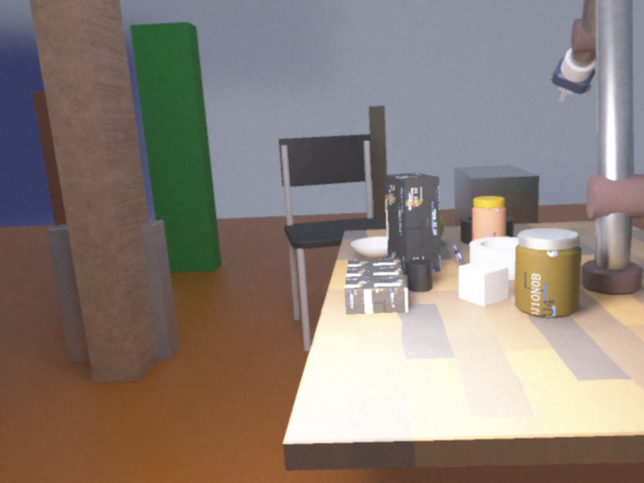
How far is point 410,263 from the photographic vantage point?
851 millimetres

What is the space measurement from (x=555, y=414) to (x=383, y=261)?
454 mm

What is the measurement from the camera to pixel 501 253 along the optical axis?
0.869 meters

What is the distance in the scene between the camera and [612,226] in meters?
0.765

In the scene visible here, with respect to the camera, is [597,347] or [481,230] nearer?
[597,347]

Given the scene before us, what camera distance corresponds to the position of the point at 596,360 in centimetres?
57.3

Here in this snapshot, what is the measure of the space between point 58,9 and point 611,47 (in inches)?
67.14

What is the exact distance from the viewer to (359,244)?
3.697ft

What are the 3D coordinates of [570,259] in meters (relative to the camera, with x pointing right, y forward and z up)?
(0.319, 0.678, -0.023)

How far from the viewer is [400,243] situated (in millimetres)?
950

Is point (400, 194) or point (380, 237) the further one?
point (380, 237)

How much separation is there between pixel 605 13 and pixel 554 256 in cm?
38.2

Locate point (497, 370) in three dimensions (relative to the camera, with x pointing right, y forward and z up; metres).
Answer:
(0.188, 0.569, -0.138)

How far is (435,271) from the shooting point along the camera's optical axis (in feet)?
3.110

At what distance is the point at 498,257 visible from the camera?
2.863ft

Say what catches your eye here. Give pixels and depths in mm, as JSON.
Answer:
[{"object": "box", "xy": [413, 218], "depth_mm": 918}, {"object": "cube", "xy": [483, 283], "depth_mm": 755}, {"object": "bowl", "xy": [371, 244], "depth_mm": 1139}, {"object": "jar", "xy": [547, 273], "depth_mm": 684}]

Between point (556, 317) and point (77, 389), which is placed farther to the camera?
point (77, 389)

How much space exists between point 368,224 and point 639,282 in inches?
65.24
